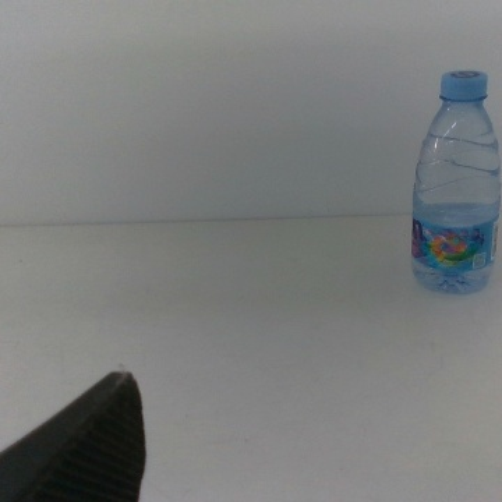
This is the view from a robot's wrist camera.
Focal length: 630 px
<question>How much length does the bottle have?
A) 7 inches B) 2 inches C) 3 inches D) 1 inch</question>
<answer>A</answer>
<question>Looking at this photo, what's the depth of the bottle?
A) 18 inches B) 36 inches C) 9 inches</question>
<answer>A</answer>
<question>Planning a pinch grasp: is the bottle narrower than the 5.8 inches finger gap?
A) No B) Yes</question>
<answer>B</answer>
